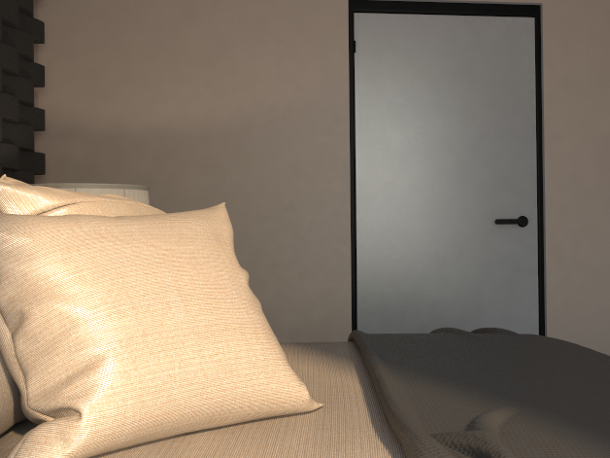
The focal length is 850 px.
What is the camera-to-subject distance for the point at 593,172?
4.25 m

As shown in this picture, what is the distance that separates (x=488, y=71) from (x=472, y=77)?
88 mm

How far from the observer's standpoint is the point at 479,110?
4.32 metres

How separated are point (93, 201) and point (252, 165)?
8.55 ft

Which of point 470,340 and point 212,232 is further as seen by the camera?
point 470,340

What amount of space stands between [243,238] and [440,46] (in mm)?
1392

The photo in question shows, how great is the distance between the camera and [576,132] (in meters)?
4.26

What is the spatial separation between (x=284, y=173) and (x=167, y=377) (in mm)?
3030

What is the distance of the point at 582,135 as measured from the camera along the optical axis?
4257mm

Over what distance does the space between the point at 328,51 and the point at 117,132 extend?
1090 millimetres

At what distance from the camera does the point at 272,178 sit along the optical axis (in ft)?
14.1

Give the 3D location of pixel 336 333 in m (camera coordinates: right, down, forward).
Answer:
(0.16, 0.52, 4.29)

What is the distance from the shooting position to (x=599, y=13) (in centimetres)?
425

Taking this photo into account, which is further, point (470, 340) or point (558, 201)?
point (558, 201)

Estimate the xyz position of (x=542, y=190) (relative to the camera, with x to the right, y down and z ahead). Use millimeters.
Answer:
(1223, -201, 4302)

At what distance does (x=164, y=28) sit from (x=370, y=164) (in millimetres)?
1188

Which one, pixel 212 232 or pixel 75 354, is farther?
pixel 212 232

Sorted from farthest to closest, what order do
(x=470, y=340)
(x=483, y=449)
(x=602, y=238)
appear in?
1. (x=602, y=238)
2. (x=470, y=340)
3. (x=483, y=449)

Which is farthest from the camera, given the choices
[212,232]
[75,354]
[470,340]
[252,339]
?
[470,340]

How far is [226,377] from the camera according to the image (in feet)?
4.50

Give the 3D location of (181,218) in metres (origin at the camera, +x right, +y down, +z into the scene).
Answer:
(-0.21, -0.02, 1.55)

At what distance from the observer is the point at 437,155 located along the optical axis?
14.2 feet

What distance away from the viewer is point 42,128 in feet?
13.5
